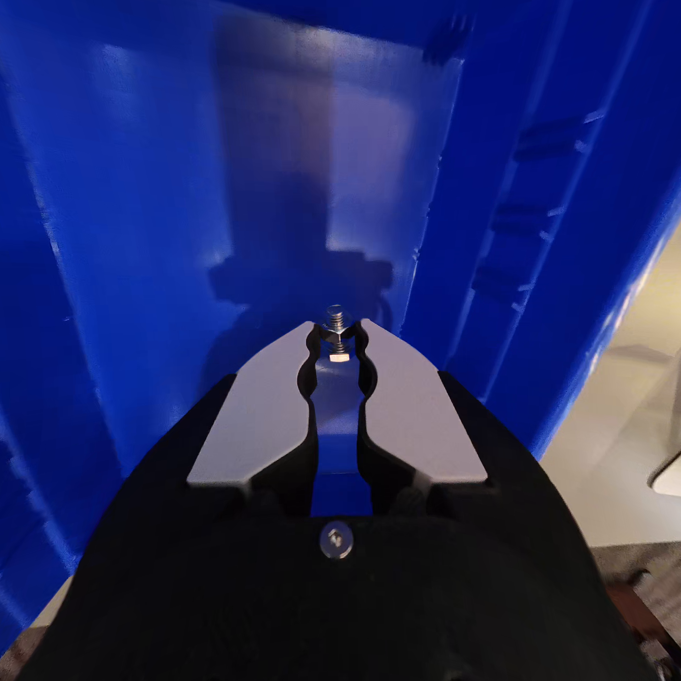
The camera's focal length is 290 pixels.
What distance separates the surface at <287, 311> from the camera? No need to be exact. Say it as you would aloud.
seventeen centimetres

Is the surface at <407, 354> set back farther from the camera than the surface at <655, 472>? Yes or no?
no

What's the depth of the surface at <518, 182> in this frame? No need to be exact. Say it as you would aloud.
ten centimetres

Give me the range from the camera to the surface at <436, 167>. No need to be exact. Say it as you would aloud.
fourteen centimetres

